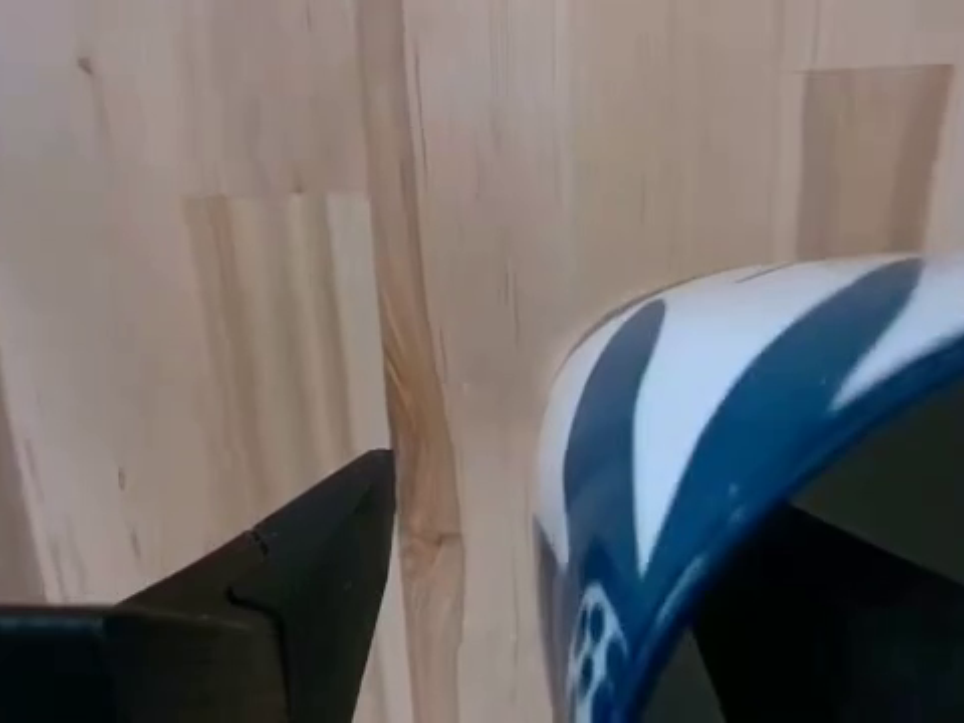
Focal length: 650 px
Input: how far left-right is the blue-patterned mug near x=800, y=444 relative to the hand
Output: right 1.2 cm
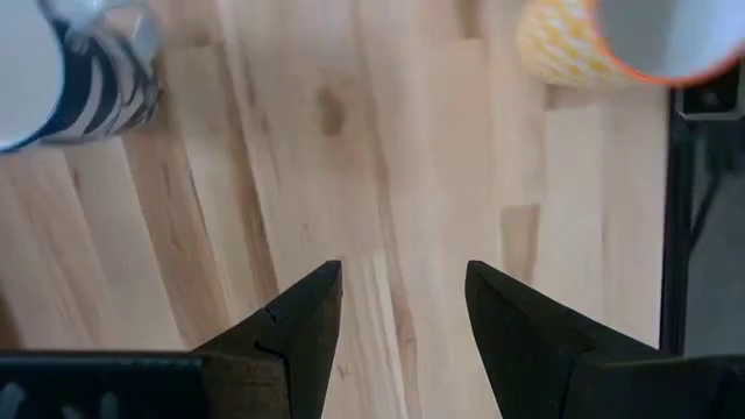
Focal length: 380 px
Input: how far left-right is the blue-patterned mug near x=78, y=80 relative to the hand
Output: left 14.7 cm
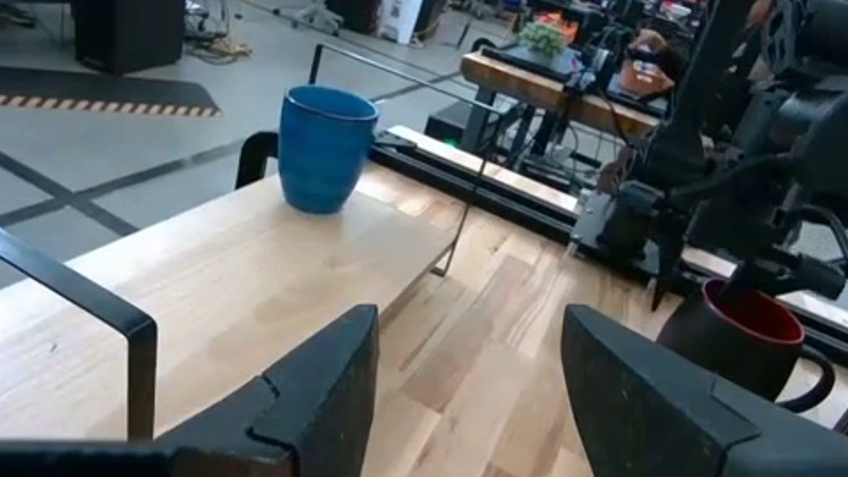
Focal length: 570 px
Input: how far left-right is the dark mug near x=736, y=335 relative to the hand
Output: right 22.9 cm
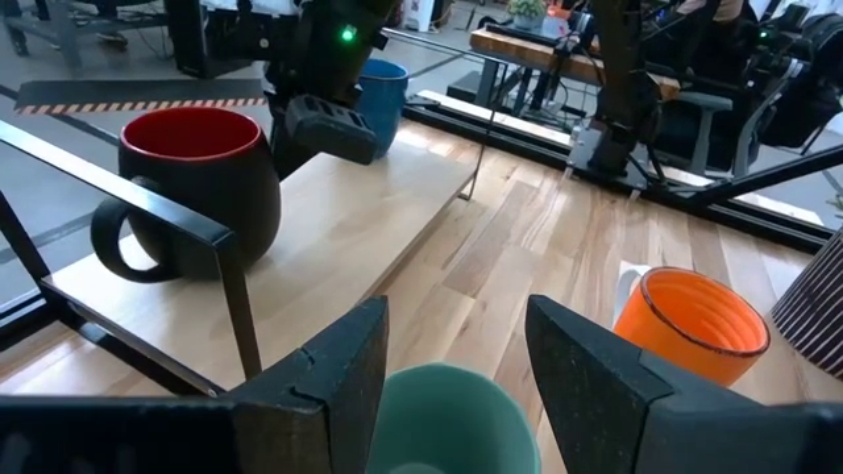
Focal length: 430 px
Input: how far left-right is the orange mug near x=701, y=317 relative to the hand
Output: right 20.8 cm
